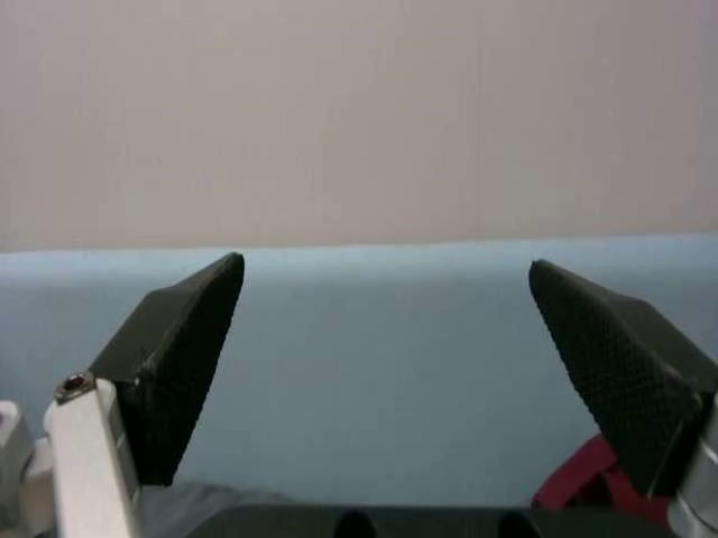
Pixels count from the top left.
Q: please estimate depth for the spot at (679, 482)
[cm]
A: 7.6 centimetres
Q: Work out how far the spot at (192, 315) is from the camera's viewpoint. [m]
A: 0.090 metres
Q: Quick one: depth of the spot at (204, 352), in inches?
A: 3.7 inches
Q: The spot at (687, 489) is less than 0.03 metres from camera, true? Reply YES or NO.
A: NO
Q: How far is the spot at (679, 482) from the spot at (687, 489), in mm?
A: 4 millimetres
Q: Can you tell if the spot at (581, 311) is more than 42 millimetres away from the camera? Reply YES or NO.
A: YES
